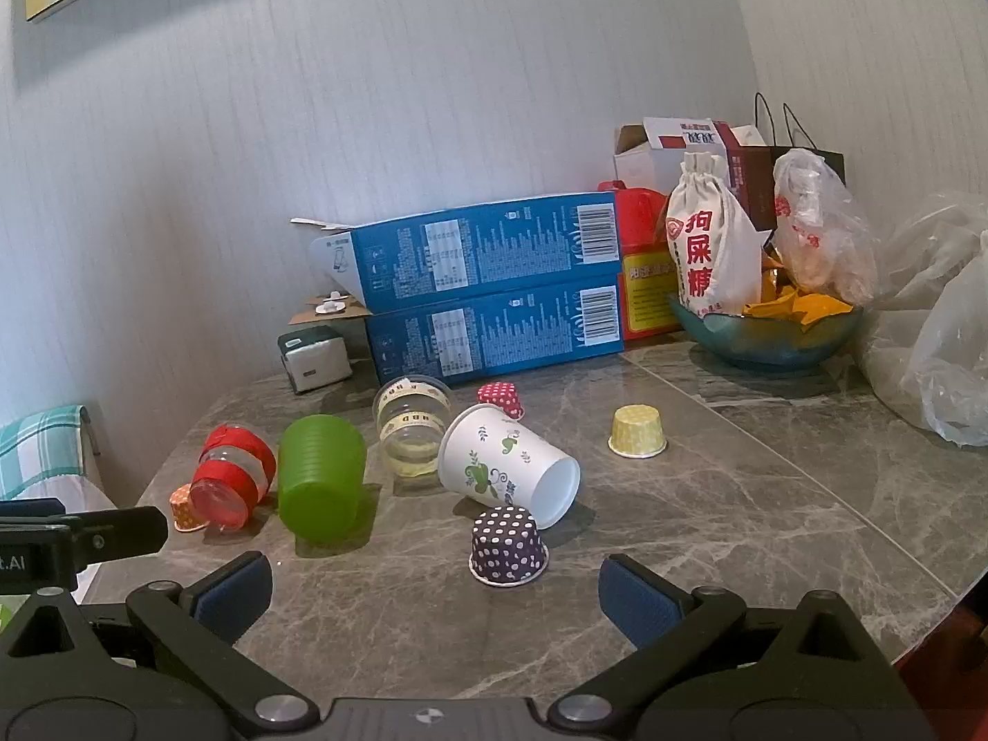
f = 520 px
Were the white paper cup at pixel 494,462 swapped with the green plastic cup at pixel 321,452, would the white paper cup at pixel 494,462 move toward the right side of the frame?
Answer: no
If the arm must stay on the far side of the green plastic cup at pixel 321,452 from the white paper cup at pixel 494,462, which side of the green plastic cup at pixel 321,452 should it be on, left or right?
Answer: left
